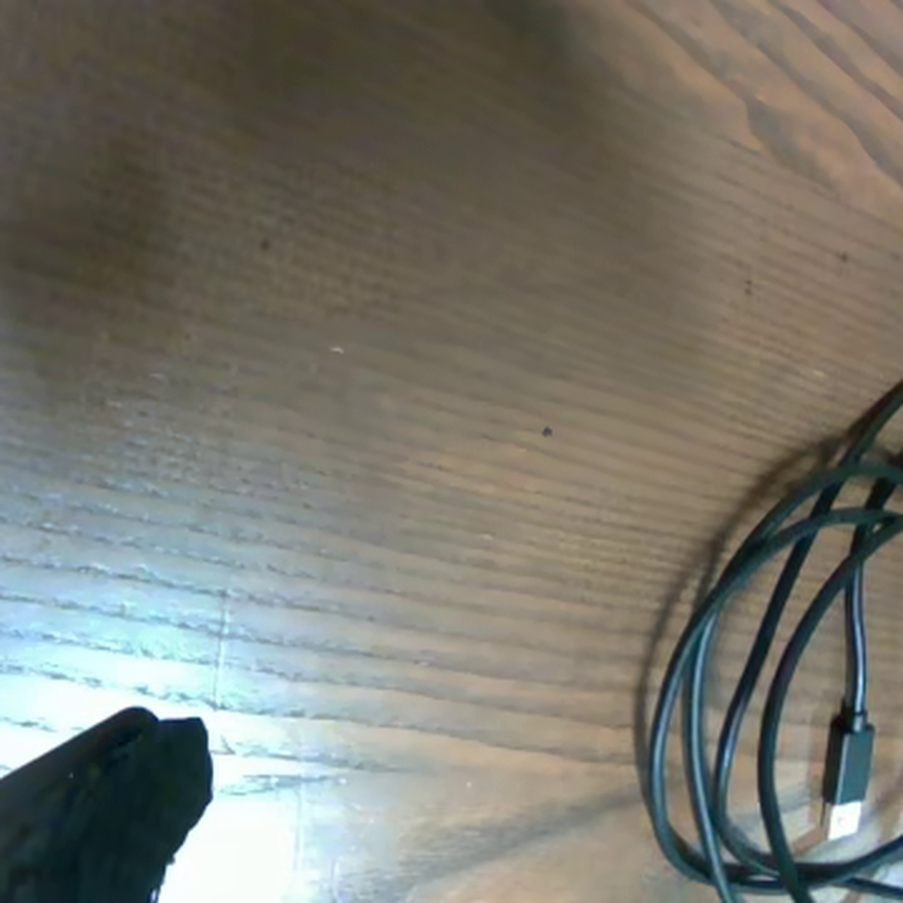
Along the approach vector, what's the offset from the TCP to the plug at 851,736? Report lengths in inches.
5.1

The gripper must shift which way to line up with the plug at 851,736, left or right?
right

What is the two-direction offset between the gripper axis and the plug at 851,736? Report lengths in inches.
3.8 right, 5.2 down

